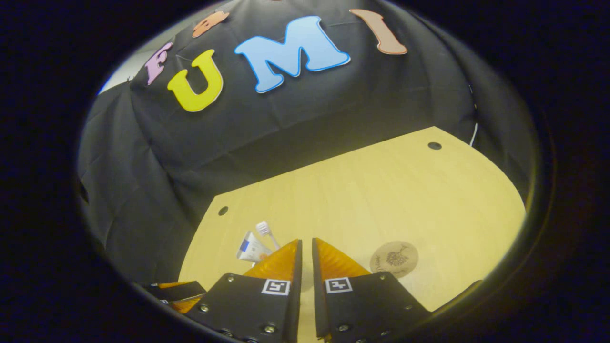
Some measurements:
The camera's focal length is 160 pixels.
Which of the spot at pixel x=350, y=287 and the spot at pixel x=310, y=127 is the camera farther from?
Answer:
I'd go with the spot at pixel x=310, y=127.
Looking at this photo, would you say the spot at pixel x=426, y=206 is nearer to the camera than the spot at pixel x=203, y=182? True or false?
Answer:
true
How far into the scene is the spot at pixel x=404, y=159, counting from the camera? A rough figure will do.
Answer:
Approximately 44 centimeters.
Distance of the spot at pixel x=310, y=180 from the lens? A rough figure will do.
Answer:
I'd say 58 centimeters.
